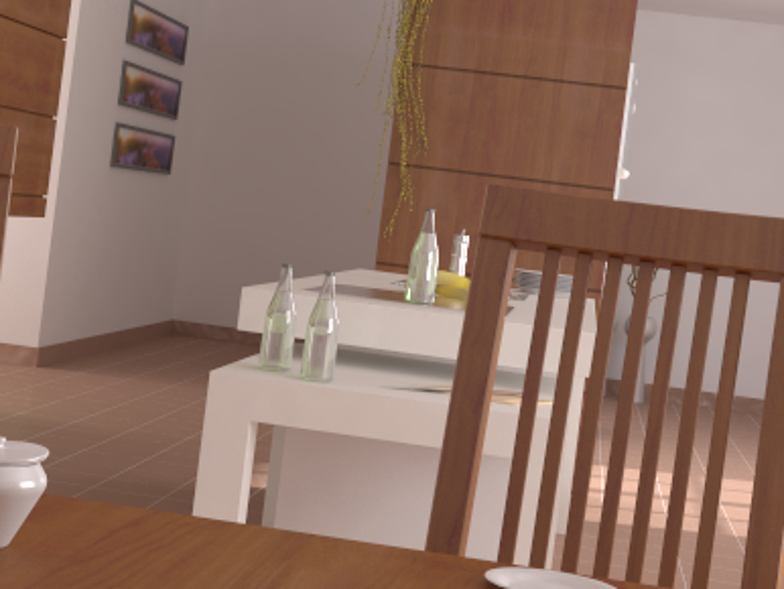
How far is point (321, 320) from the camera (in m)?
3.740
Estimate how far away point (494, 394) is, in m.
3.882
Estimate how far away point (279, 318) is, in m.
3.852
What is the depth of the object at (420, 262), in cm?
435.7
